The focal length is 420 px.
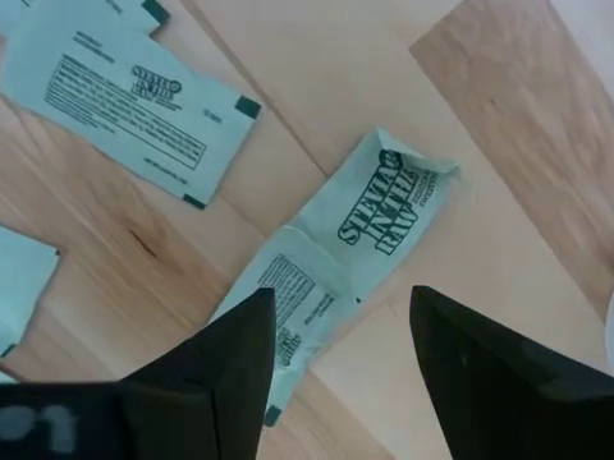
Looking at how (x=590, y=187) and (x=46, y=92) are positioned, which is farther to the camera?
(x=590, y=187)

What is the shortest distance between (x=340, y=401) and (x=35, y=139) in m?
0.12

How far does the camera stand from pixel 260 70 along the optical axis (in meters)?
0.12

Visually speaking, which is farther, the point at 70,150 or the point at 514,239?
the point at 514,239

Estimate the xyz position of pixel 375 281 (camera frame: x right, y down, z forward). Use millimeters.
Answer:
(22, 16, 131)

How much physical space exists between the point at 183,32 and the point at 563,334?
15.7 cm

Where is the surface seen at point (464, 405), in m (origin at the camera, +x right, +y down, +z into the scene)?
(0.030, 0.033, 0.077)

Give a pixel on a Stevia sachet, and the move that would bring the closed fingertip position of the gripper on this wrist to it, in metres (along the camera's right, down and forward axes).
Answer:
(326, 274), offset (-0.005, -0.007, 0.017)

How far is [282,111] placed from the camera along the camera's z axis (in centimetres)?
12.2

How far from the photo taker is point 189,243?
0.403 feet

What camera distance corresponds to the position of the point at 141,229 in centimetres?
12.1

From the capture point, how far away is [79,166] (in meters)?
0.12

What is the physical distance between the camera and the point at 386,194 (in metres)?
0.12

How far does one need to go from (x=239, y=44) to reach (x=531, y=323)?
0.429 ft

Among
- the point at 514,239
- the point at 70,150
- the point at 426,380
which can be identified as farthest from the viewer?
the point at 514,239

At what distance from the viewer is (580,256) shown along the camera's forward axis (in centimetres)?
14.0

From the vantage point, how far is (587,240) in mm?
140

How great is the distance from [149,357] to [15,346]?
3.7cm
